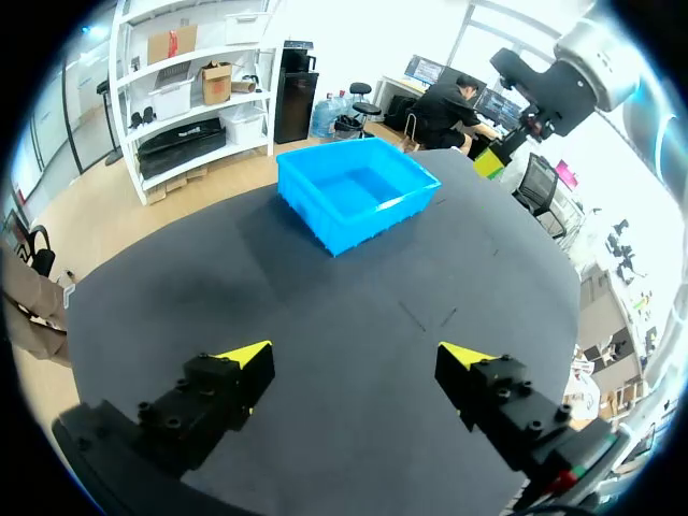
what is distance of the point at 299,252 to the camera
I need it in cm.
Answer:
29.4
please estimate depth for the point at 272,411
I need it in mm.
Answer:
177
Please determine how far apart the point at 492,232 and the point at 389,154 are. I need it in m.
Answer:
0.290
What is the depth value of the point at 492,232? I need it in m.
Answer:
0.447
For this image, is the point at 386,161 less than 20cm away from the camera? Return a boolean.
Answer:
false
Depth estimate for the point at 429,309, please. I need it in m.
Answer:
0.288
